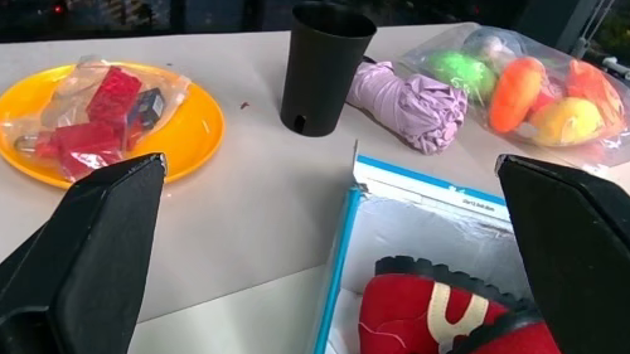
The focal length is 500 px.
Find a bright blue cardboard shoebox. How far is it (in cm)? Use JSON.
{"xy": [400, 212], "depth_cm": 29.2}
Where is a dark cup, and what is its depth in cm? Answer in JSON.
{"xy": [330, 39], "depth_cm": 40.8}
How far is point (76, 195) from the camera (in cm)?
7.7
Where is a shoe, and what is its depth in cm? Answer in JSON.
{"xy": [420, 306], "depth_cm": 23.8}
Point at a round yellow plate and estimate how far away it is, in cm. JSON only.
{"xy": [189, 139], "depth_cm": 41.0}
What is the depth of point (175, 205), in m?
0.36
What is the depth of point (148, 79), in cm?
43.6
